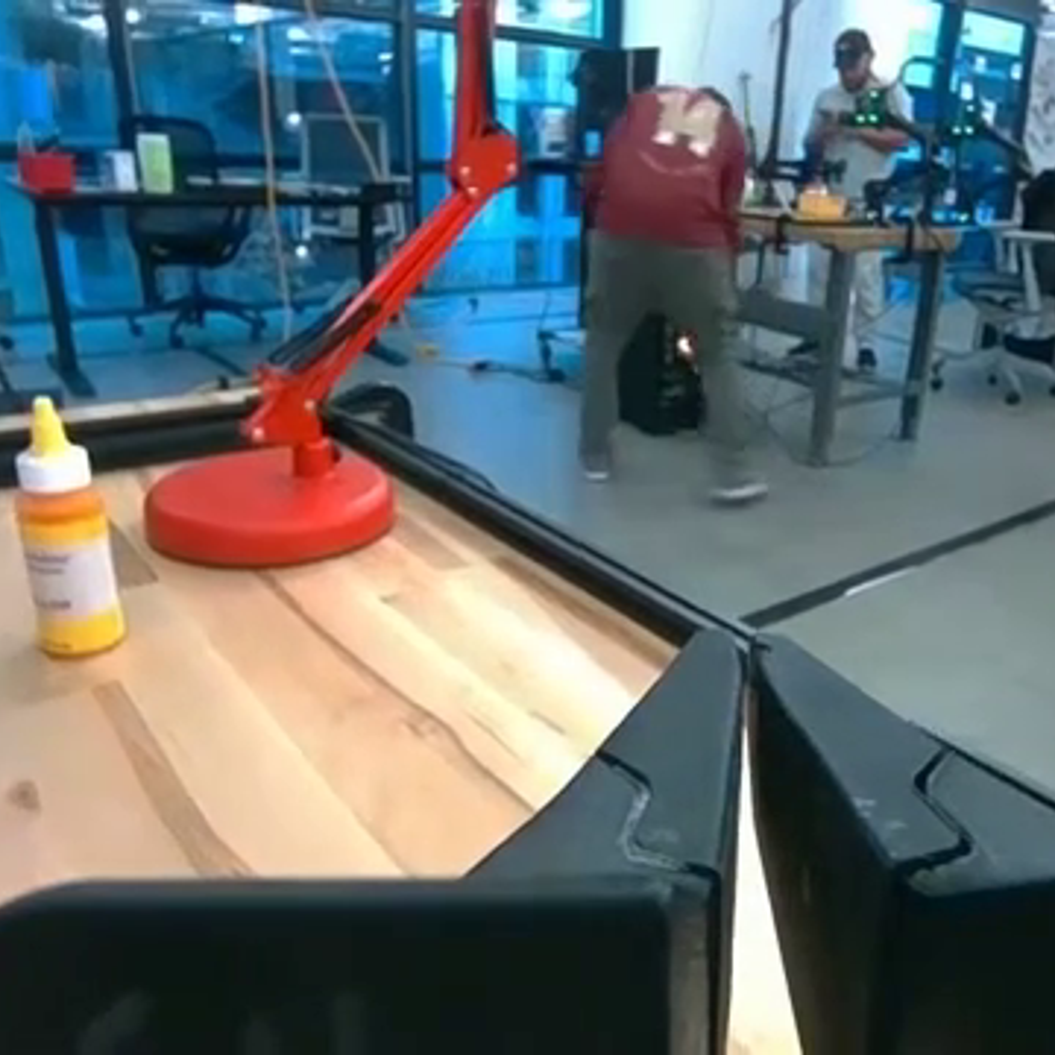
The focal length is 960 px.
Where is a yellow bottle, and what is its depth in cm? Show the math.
Location: (60, 499)
Opposite edges: (40, 399), (86, 656)
Size in the image = sqrt((86 - 40)^2 + (656 - 399)^2) = 261 px
Physical size: about 12.0 cm
Depth = focal length * physical size / size in the image = 960 * 12.0 / 261 = 44.1 cm
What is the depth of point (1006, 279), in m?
3.85
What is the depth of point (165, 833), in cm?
34.4
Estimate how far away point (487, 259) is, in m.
4.34
